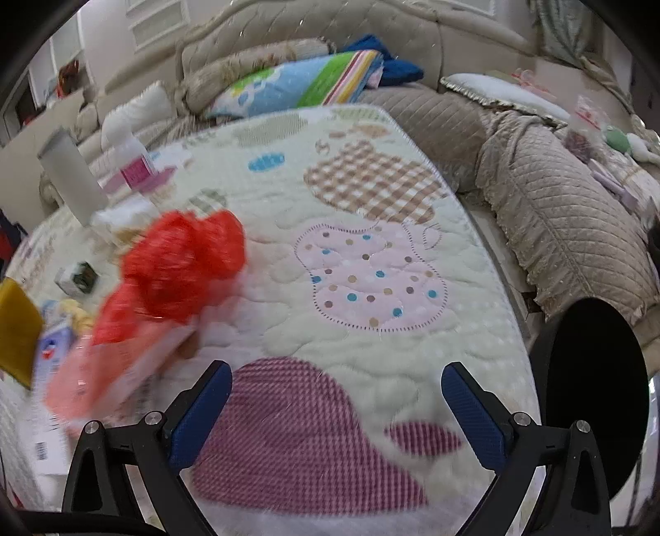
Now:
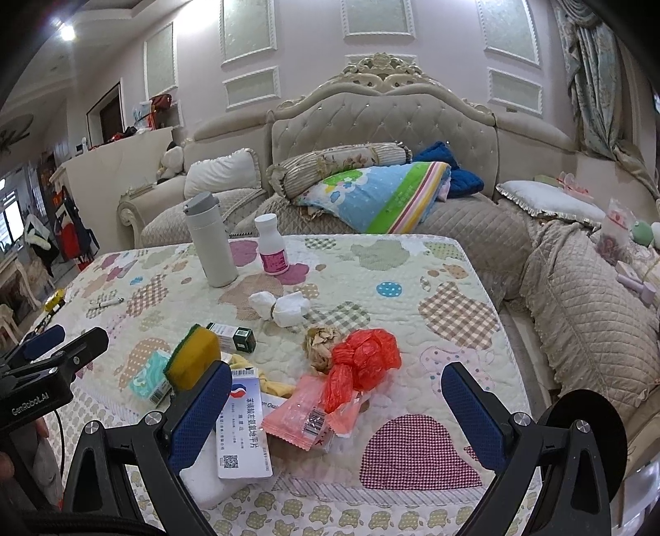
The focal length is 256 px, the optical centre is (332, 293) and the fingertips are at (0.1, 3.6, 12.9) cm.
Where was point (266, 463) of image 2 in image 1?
[63, 453]
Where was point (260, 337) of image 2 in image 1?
[104, 268]
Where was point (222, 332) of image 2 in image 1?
[64, 275]
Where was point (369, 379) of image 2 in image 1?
[176, 296]
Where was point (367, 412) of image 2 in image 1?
[198, 359]
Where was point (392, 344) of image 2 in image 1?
[221, 227]
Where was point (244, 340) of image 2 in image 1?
[81, 279]
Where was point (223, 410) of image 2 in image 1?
[37, 380]
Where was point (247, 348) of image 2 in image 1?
[86, 287]
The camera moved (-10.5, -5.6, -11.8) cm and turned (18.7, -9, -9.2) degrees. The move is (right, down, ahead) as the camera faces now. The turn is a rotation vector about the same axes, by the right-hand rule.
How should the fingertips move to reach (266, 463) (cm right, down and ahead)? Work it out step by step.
Match in image 1: (63, 453)
Lens distortion: too large to triangulate
Depth ≈ 17.1 cm
Right of the camera ≈ -5.4 cm
Down from the camera ≈ 14.0 cm
From the fingertips = (right, down, depth) - fingertips = (-5.4, 14.0, 17.1) - (0.1, 3.6, 12.9) = (-5.5, 10.4, 4.2) cm
Would the fingertips close on that exact spot? no
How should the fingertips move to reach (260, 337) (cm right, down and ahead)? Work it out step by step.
Match in image 1: (104, 268)
Lens distortion: too large to triangulate
Depth ≈ 34.3 cm
Right of the camera ≈ -10.0 cm
Down from the camera ≈ 6.1 cm
From the fingertips = (right, down, depth) - fingertips = (-10.0, 6.1, 34.3) - (0.1, 3.6, 12.9) = (-10.1, 2.5, 21.4) cm
Would the fingertips close on that exact spot? no
